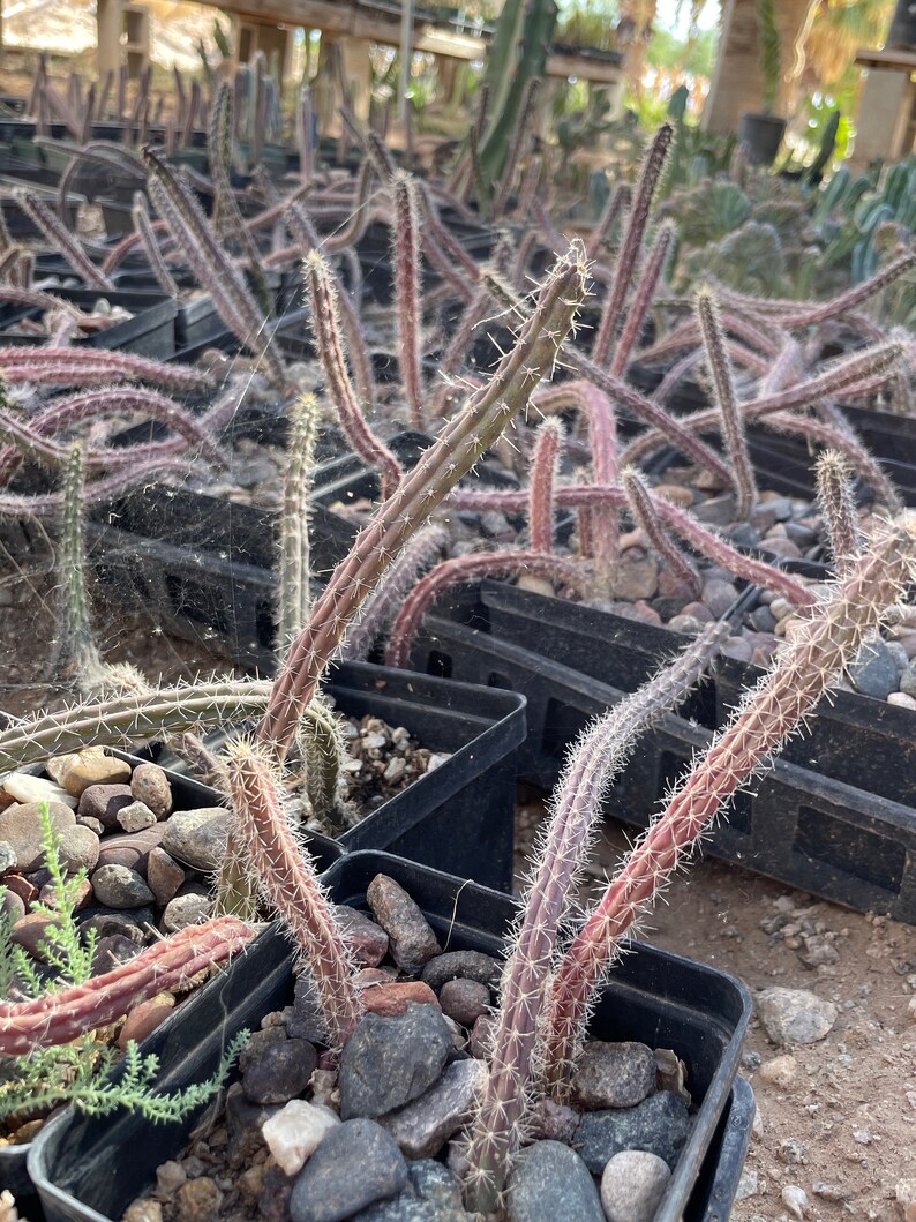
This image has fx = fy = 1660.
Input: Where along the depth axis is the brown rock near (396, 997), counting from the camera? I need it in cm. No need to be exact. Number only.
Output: 39
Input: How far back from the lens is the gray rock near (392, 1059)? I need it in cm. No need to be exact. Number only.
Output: 36
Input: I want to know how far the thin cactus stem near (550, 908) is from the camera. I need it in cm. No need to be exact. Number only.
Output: 36
